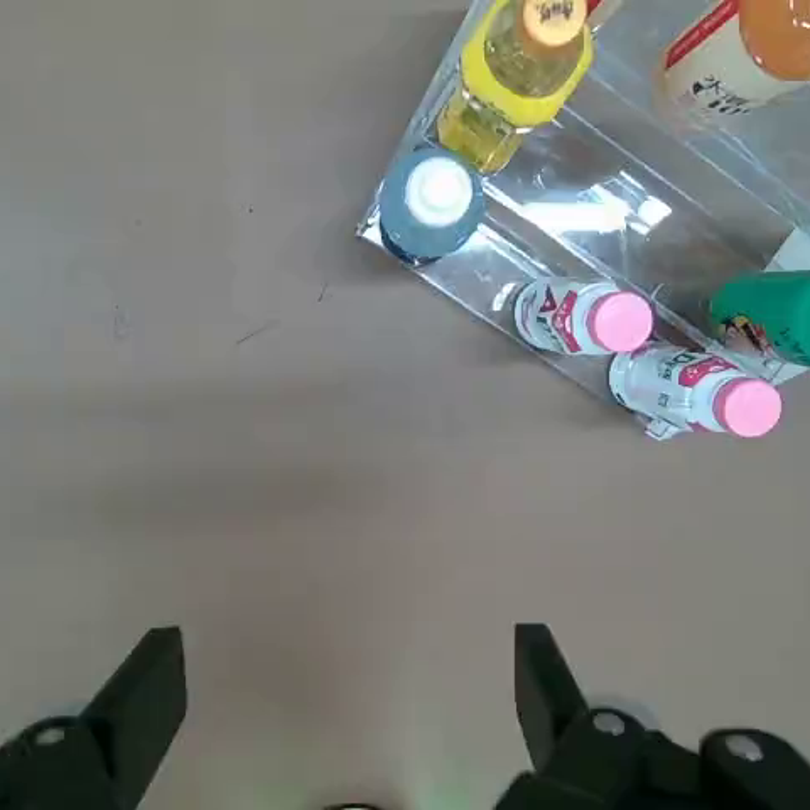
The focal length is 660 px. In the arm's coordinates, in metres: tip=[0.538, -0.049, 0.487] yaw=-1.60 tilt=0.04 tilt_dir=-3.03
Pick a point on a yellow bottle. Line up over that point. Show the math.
Yellow bottle: at (529, 54)
Going straight down, the gripper lands at: (380, 385)
Error right in the image ≈ 0.076 m
Error up in the image ≈ 0.193 m
Image right, in the arm's axes = (cos(yaw), sin(yaw)) = (cos(-1.60), sin(-1.60)) = (-0.029, -1.000)
Image up, in the arm's axes = (-sin(yaw), cos(yaw)) = (1.000, -0.029)
Move = error right × image right + error up × image up = 0.076 × (-0.029, -1.000) + 0.193 × (1.000, -0.029) = (0.191, -0.082) m
New position = tip + move = (0.538, -0.049) + (0.191, -0.082) = (0.729, -0.131) m
Length of the move = √(0.191² + (-0.082)²) = 0.208 m
Already lined up (within 0.02 m)? 0.208 ≥ 0.02, so no
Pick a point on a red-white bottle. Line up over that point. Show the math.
Red-white bottle: at (679, 387)
Going straight down, the gripper lands at: (380, 385)
Error right in the image ≈ 0.227 m
Error up in the image ≈ 0.014 m
Image right, in the arm's axes = (cos(yaw), sin(yaw)) = (cos(-1.60), sin(-1.60)) = (-0.029, -1.000)
Image up, in the arm's axes = (-sin(yaw), cos(yaw)) = (1.000, -0.029)
Move = error right × image right + error up × image up = 0.227 × (-0.029, -1.000) + 0.014 × (1.000, -0.029) = (0.007, -0.227) m
New position = tip + move = (0.538, -0.049) + (0.007, -0.227) = (0.545, -0.276) m
Length of the move = √(0.007² + (-0.227)²) = 0.227 m
Already lined up (within 0.02 m)? 0.227 ≥ 0.02, so no
